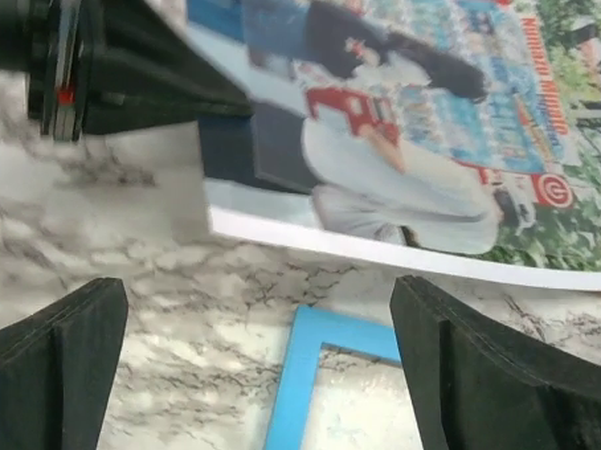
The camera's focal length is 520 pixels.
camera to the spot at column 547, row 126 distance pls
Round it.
0.42 m.
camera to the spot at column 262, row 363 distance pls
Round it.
0.34 m.
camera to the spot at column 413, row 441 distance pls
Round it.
0.33 m.
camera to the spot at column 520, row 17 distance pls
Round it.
0.45 m.
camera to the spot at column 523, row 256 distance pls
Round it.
0.35 m.
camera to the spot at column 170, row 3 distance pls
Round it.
0.42 m.
